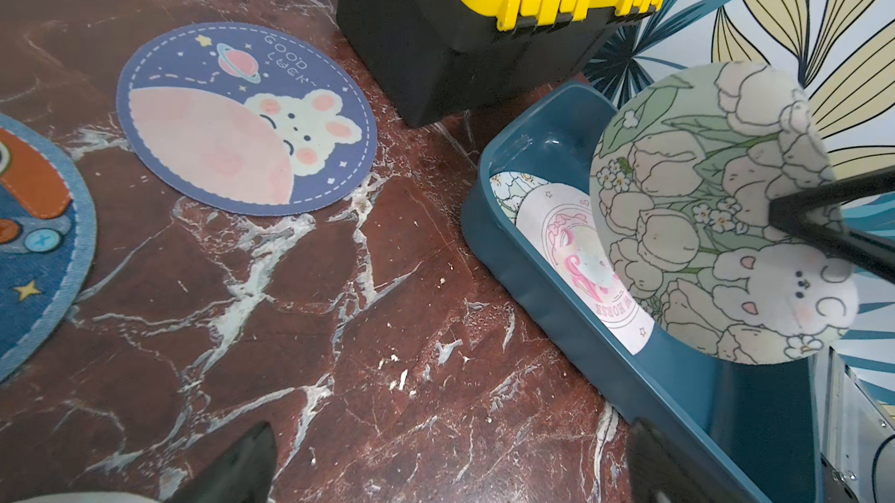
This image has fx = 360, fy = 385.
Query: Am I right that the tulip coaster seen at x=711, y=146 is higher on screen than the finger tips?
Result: yes
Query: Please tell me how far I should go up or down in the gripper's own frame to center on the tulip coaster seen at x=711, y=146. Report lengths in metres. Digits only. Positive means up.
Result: 0.032
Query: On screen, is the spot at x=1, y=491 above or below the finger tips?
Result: below
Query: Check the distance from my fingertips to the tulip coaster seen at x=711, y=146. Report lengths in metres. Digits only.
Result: 0.232
